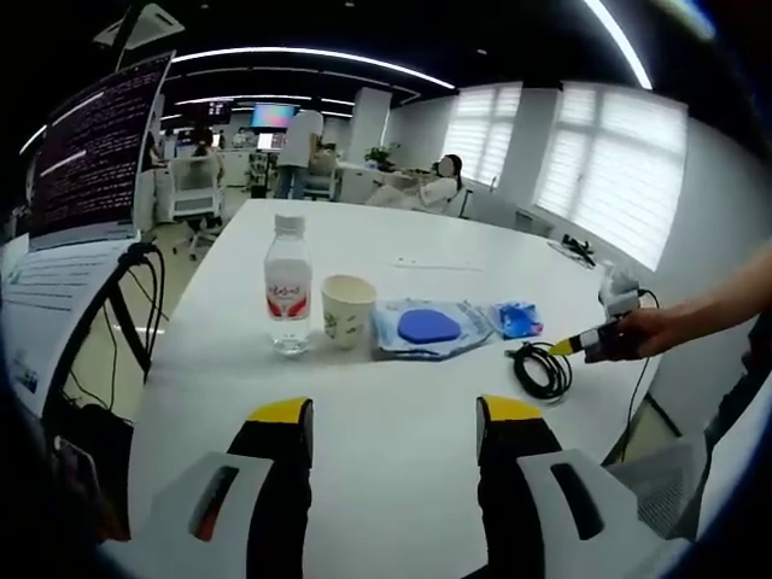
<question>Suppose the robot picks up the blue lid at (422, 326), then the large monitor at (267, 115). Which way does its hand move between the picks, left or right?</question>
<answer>left</answer>
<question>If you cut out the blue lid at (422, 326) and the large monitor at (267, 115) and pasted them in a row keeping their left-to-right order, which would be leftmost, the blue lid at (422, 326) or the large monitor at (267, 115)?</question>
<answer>the large monitor</answer>
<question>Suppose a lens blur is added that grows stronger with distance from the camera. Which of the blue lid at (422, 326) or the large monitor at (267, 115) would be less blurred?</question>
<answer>the blue lid</answer>
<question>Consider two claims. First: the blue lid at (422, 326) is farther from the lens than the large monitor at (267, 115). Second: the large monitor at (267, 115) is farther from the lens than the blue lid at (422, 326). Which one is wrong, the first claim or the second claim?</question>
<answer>the first claim</answer>
